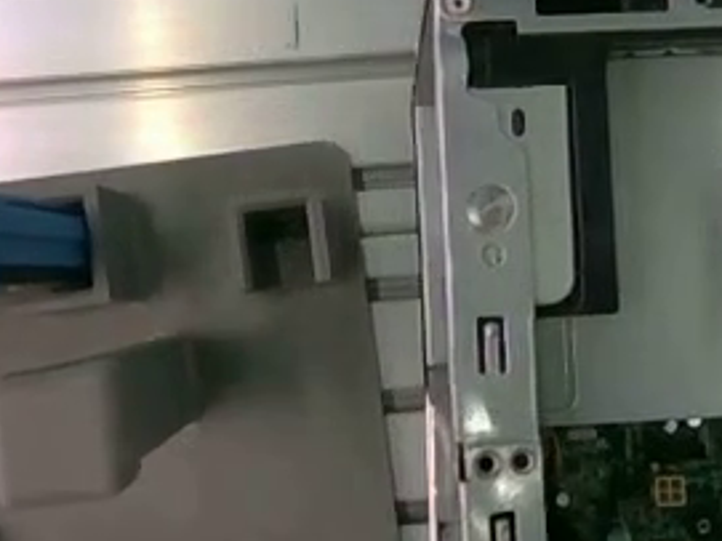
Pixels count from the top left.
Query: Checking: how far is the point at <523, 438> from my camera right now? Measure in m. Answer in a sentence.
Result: The depth is 0.21 metres.
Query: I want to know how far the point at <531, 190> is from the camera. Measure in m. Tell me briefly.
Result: 0.21 metres.
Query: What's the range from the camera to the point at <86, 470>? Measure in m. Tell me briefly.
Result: Roughly 0.23 metres.
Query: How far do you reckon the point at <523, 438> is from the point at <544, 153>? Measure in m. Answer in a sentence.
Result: I get 0.06 metres.
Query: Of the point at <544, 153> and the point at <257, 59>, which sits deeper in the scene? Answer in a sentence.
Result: The point at <257, 59> sits farther back.
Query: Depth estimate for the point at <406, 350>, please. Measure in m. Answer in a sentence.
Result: The depth is 0.38 metres.
